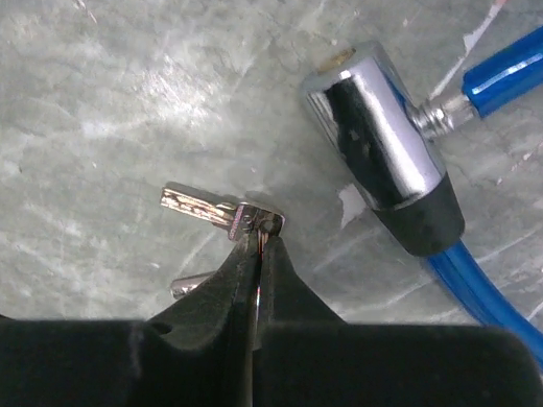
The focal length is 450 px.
depth to the spot at (40, 274) - 0.170 m.
the spot at (493, 49) observed depth - 0.122 m.
the spot at (61, 301) to the spot at (201, 39) dist - 0.114 m.
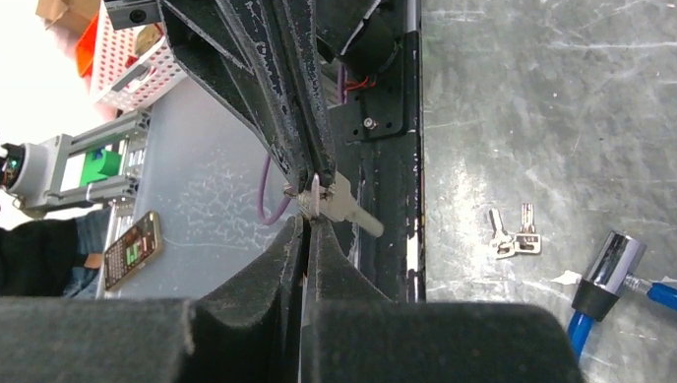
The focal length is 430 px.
depth to the spot at (63, 276) - 0.897 m.
the spot at (350, 112) observed depth - 0.469 m.
the spot at (63, 276) to the spot at (350, 112) dist - 0.786 m.
